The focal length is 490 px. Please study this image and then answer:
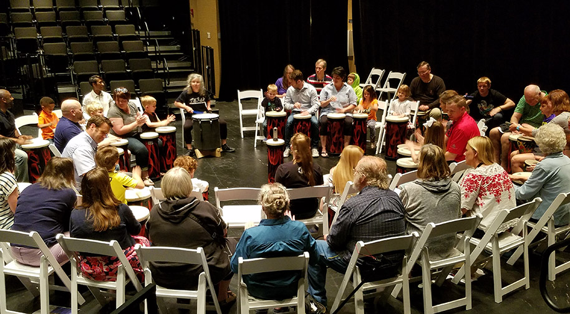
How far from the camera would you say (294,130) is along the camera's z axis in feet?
22.4

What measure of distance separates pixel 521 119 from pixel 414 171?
7.83ft

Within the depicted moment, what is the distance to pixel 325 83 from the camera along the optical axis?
7734mm

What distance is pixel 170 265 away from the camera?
288 centimetres

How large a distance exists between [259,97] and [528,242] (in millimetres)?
5132

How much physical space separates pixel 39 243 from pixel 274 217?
140cm

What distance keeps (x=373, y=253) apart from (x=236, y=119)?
6.64 meters

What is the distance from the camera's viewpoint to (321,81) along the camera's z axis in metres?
7.75

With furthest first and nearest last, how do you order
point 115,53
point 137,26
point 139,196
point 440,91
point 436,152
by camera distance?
point 137,26 > point 115,53 > point 440,91 > point 139,196 > point 436,152

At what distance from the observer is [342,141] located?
270 inches

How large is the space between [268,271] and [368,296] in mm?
854

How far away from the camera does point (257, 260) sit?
2617 mm

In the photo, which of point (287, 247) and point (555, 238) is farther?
point (555, 238)

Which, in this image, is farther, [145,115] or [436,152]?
[145,115]

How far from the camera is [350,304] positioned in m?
3.37

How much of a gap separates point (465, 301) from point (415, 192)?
0.81 m

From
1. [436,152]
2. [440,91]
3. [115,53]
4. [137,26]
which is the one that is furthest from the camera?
[137,26]

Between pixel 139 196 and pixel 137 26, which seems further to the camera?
pixel 137 26

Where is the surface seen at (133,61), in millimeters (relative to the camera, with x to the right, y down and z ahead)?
(-2910, -1830, 9453)

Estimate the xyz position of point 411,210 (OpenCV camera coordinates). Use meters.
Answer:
(0.83, 0.35, 3.21)

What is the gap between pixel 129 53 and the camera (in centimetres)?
982

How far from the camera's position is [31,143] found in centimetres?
540

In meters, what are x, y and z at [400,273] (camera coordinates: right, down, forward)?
(0.73, 0.73, 3.09)
